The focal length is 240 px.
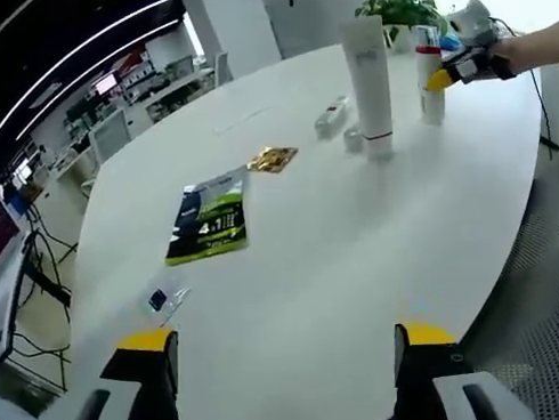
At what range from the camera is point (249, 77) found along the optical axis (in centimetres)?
99.7

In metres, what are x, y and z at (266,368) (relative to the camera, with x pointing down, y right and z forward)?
(0.129, -0.012, 0.168)

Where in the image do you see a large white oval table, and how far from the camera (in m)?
(305, 264), 0.230 m

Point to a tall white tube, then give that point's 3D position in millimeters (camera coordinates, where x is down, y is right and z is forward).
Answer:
(370, 83), at (-147, 104, 238)

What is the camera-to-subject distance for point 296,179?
1.075 ft

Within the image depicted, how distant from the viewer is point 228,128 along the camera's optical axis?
21.78 inches

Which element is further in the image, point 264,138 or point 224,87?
point 224,87

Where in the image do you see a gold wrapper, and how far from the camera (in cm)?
[274, 159], 37.9 cm

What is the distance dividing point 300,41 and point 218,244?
3641 millimetres

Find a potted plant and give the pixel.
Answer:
[406, 3]

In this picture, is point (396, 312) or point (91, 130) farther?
point (91, 130)

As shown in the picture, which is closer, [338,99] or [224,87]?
[338,99]

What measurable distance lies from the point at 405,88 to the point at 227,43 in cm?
265.1

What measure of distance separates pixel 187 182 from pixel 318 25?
3.24 meters

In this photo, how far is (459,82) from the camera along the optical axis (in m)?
0.44

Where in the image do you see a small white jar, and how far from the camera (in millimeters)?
(351, 139), 325 millimeters

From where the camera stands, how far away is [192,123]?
70.6cm

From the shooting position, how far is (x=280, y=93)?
64.9 centimetres

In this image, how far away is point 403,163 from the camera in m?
0.29

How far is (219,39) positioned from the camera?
2.24 metres

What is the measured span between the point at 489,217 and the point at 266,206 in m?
0.27

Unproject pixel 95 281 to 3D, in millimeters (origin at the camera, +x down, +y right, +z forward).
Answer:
(120, -322, 316)

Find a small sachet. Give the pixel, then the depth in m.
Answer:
(161,300), 0.246 m
